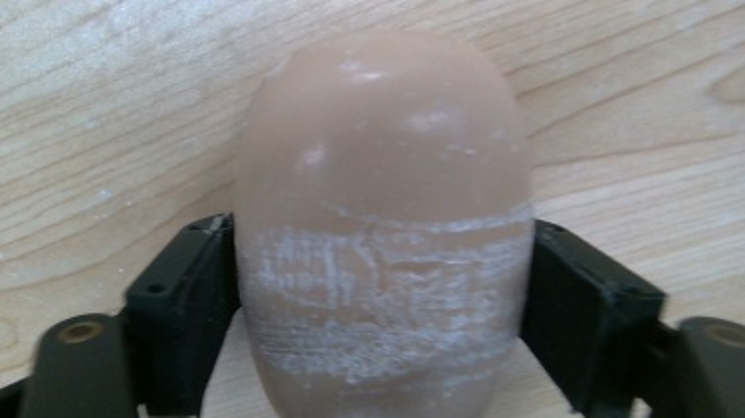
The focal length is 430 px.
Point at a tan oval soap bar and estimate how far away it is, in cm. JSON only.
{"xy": [385, 214], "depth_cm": 6.6}
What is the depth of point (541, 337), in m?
0.079
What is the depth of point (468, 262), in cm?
7.0
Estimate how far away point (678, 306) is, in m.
0.109
